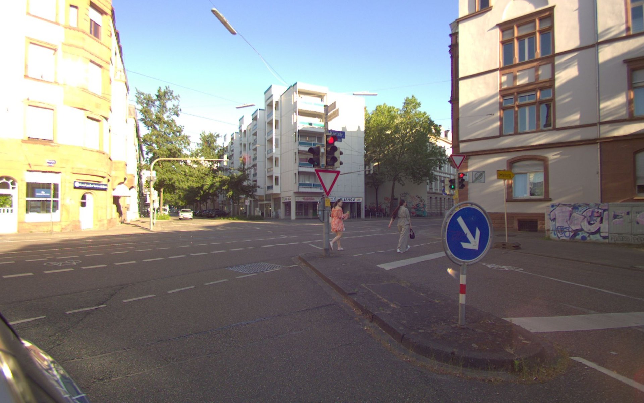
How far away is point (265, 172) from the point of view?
2090 inches

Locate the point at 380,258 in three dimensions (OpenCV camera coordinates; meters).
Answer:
(1.84, 1.62, 9.71)

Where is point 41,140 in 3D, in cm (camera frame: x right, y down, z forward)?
(-1945, -408, 2362)

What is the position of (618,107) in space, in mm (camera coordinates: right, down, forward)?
(15026, -4478, 16671)

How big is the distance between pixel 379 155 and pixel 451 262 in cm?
5422

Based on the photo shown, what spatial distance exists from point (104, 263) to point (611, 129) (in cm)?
2248

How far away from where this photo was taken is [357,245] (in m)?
13.1

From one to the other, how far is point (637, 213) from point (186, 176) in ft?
186

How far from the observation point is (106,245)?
1340 cm

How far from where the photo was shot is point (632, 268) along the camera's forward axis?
28.6 feet

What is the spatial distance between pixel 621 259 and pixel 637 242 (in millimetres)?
4715

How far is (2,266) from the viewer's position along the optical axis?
805cm

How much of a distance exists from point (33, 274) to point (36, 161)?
52.9 feet

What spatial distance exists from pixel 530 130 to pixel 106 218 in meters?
28.0

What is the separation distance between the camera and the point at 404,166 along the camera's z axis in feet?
177

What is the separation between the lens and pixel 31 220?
19.2m

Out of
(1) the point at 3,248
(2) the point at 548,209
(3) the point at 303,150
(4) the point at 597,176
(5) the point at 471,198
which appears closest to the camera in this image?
(1) the point at 3,248

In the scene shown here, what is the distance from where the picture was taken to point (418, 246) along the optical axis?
13.1m

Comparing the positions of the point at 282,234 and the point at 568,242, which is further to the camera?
the point at 282,234

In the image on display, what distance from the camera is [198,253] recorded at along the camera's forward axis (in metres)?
10.4

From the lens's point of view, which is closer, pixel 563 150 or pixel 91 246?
pixel 91 246

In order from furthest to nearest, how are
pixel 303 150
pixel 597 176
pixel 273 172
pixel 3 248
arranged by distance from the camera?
1. pixel 273 172
2. pixel 303 150
3. pixel 597 176
4. pixel 3 248

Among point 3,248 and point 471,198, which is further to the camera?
point 471,198
